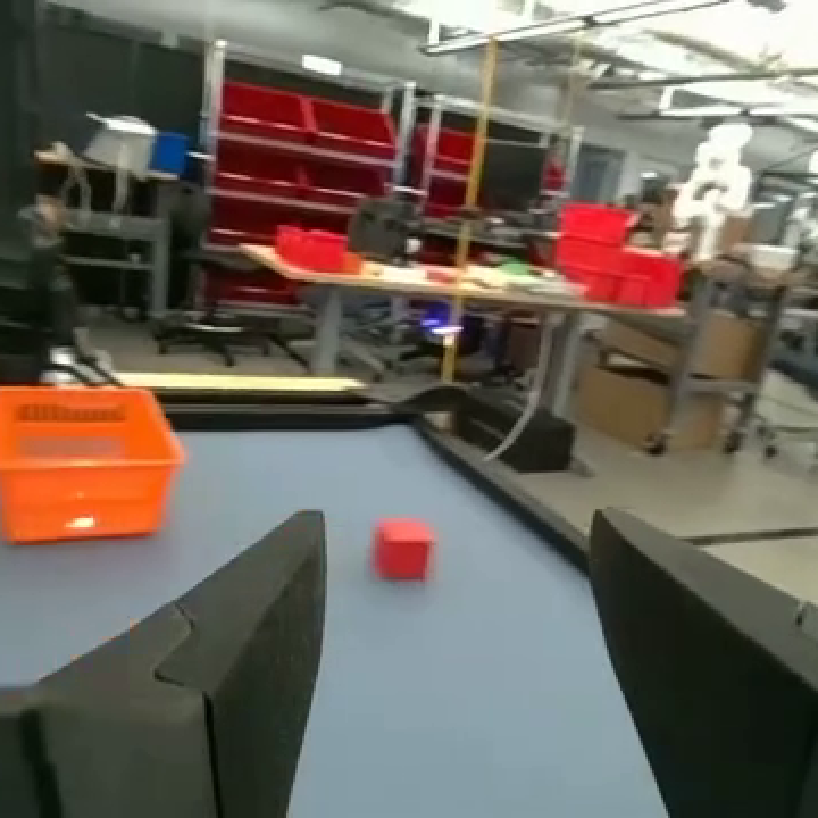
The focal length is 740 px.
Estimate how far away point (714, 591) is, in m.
0.08
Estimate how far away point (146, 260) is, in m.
3.51
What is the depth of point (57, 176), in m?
3.39
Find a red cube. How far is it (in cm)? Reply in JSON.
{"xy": [401, 535], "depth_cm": 46.9}
